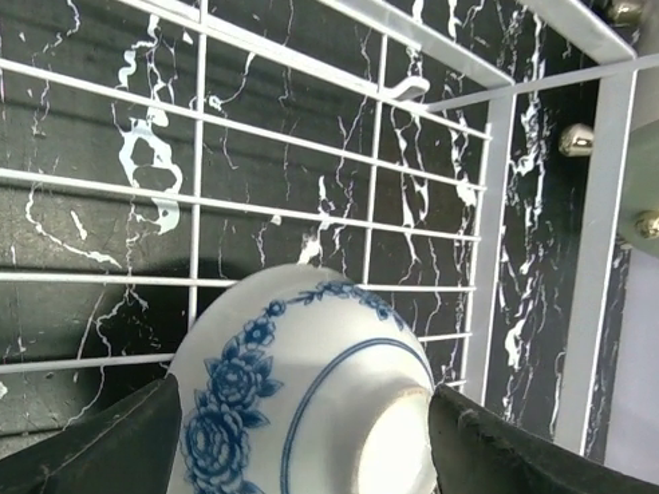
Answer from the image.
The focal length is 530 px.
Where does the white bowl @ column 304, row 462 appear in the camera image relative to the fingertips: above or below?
Below
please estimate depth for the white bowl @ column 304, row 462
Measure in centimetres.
Approx. 15.2 centimetres
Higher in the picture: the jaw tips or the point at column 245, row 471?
The jaw tips
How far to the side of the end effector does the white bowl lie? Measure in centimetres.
Right: 0.1 centimetres
